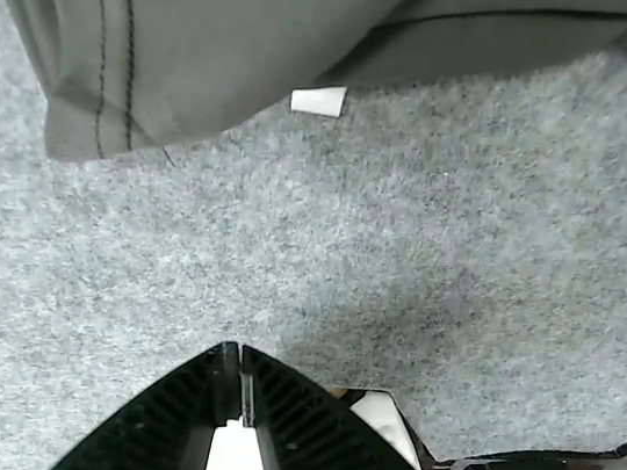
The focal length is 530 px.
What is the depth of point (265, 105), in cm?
12.4
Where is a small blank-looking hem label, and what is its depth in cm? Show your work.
Location: (317, 101)
Endpoints: (290, 102), (344, 102)
Span in pixels = 344 - 290 = 54 px
Physical span ≈ 1.5 cm
Depth = focal length × physical span / span in pixels = 530 × 1.5 / 54 = 14.7 cm
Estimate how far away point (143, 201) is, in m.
0.166
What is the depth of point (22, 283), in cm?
18.3
